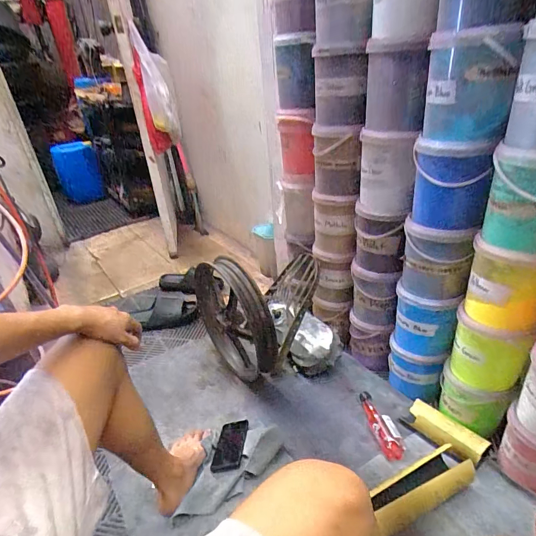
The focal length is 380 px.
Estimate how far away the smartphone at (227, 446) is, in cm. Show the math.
Opposite edges: (236, 421), (224, 472)
True span across the view ≈ 13.2 cm
Apparent span = √((236 − 224)² + (472 − 421)²) = 52 px
Distance = focal length × true span / apparent span = 380 × 13.2 / 52 = 96.5 cm
